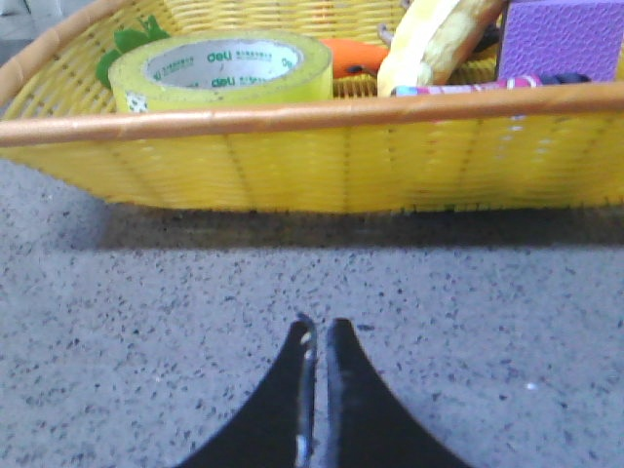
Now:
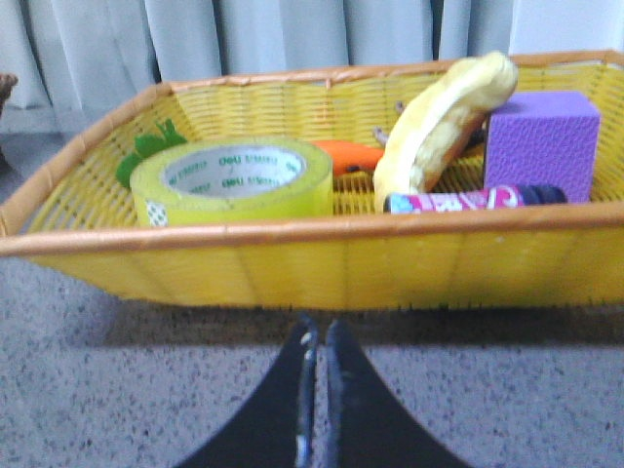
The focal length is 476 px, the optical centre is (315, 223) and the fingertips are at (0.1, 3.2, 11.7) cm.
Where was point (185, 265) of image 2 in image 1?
[171, 161]
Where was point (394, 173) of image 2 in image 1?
[400, 70]
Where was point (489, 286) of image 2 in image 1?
[501, 184]
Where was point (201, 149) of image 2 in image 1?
[187, 43]
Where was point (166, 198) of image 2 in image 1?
[148, 89]
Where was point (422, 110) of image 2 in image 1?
[432, 2]
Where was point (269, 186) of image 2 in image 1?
[262, 81]
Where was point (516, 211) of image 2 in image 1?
[541, 90]
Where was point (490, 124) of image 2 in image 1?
[508, 14]
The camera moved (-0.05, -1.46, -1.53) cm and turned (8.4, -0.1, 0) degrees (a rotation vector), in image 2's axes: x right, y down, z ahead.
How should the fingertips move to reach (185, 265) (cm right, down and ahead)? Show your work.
Match in image 1: (171, 161)
Lens distortion: small
Without the rotation = (171, 161) rotated by (-8.4, 0.1, 0) degrees = (173, 231)
Parallax in y = 231 - 265 = -34 px
Pixels from centre = 231 - 223 = 8 px
Depth = (focal length * move down - pixels from centre * move ahead) / parallax = (476 * (-1.46) - 8 * (-1.53)) / (-34) = (-694.96 - (-12.24)) / (-34) = -682.72 / (-34) = 20.1 cm
Right of the camera = (x - centre x) * depth / focal length = (185 - 315) * 20.1 / 476 = -5.5 cm
Down from the camera = (y - centre y) * depth / focal length = (265 - 223) * 20.1 / 476 = 1.8 cm
From the fingertips = (right, down, depth) - fingertips = (-5.5, 1.8, 20.1) - (0.1, 3.2, 11.7) = (-5.6, -1.4, 8.4) cm
Between the fingers? no
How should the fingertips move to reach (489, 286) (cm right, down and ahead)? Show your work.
Match in image 1: (501, 184)
Lens distortion: small
Without the rotation = (501, 184) rotated by (-8.4, 0.1, 0) degrees = (502, 254)
Parallax in y = 254 - 286 = -32 px
Pixels from centre = 254 - 223 = 31 px
Depth = (focal length * move down - pixels from centre * move ahead) / parallax = (476 * (-1.46) - 31 * (-1.53)) / (-32) = (-694.96 - (-47.43)) / (-32) = -647.53 / (-32) = 20.2 cm
Right of the camera = (x - centre x) * depth / focal length = (489 - 315) * 20.2 / 476 = 7.4 cm
Down from the camera = (y - centre y) * depth / focal length = (286 - 223) * 20.2 / 476 = 2.7 cm
From the fingertips = (right, down, depth) - fingertips = (7.4, 2.7, 20.2) - (0.1, 3.2, 11.7) = (7.3, -0.5, 8.5) cm
Between the fingers? no
